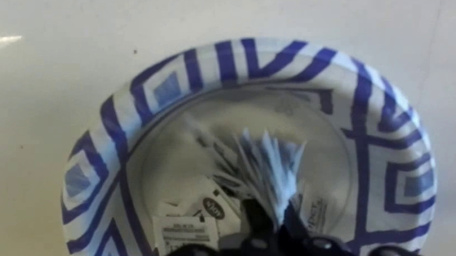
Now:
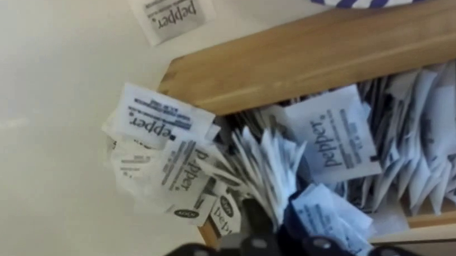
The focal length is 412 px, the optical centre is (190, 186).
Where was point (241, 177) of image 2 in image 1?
moved
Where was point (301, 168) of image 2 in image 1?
moved
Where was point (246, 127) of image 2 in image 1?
moved
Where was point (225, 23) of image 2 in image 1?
out of view
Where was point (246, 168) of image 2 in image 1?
moved
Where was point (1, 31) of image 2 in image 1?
out of view
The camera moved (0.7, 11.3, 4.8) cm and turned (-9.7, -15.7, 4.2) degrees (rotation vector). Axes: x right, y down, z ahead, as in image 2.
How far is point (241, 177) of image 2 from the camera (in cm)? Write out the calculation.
In image 1: it moved, so can't triangulate
Depth ≈ 16.8 cm
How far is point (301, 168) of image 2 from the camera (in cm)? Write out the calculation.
In image 1: it moved, so can't triangulate
Depth ≈ 16.9 cm
